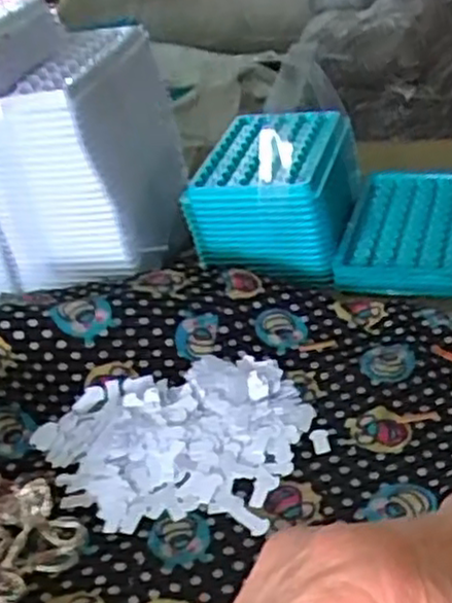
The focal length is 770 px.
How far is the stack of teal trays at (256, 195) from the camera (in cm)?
54.9
